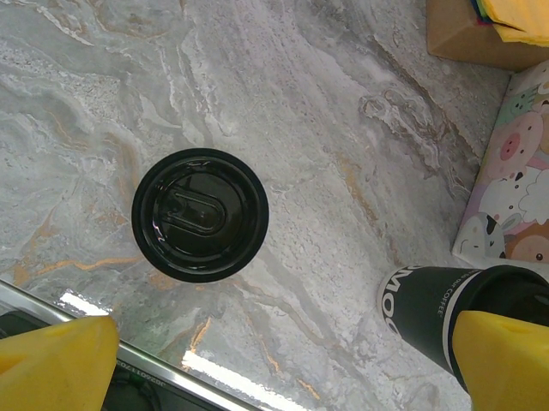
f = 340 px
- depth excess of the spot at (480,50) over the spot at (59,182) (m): 0.078
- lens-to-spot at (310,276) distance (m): 0.290
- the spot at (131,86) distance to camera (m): 0.254
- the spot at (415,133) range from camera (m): 0.325
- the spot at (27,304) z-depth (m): 0.230
